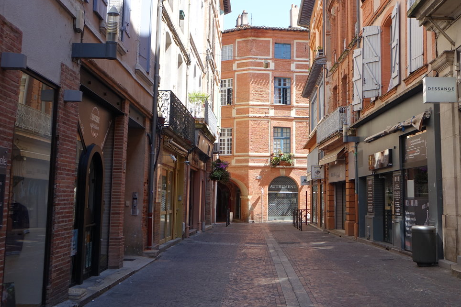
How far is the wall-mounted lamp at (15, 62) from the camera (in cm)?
530.9
